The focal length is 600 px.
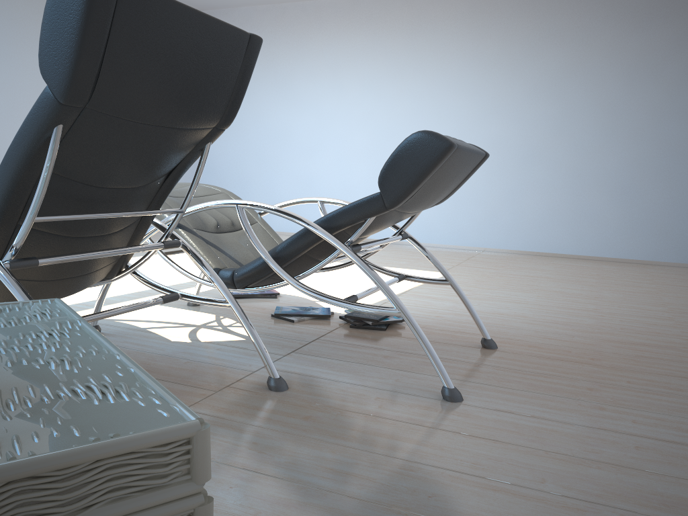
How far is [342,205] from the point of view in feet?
10.0

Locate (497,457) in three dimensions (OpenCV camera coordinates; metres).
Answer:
(0.44, 0.57, 1.70)

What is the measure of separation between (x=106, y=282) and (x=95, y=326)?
1.85 ft

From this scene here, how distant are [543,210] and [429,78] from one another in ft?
6.53

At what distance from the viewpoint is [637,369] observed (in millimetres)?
2569

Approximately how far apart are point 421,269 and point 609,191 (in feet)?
8.07

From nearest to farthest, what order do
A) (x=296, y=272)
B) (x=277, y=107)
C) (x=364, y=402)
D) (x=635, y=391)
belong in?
(x=364, y=402), (x=635, y=391), (x=296, y=272), (x=277, y=107)

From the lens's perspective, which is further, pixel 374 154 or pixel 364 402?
pixel 374 154

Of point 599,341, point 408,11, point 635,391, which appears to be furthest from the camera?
point 408,11

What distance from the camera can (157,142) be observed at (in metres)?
1.84

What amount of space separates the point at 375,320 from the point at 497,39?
4.69m

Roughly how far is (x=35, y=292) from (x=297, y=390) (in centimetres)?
95

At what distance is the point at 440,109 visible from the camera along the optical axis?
6.89m

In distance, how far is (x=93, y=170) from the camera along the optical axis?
5.72 ft

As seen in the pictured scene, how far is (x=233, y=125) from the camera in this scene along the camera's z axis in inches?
316

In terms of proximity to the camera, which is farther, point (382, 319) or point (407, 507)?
point (382, 319)

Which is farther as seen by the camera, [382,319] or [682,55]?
[682,55]

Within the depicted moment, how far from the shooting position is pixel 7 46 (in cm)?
554

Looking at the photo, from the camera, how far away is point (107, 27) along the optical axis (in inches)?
57.5

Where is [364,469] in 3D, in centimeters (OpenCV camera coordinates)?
(5, 57, 160)

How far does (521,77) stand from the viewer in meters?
6.50

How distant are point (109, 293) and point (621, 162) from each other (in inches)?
203

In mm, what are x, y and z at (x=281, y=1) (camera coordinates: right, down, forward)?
(-787, -3211, 7465)
